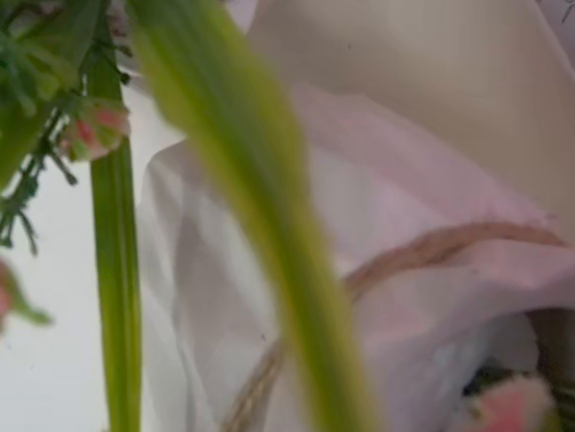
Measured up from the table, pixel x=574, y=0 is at 0 centimeters.
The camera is 20 centimeters above the table.
